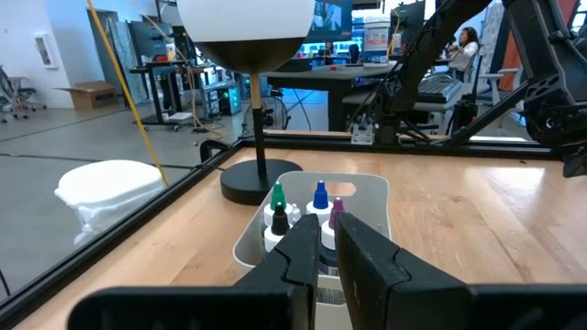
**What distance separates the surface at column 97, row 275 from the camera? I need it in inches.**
13.6

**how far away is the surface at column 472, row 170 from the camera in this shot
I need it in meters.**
0.594

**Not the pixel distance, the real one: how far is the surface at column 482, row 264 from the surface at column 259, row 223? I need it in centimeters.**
26.3

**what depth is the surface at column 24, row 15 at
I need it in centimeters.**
467.6

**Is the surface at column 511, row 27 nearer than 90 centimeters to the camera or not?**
yes

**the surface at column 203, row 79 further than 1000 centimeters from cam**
no

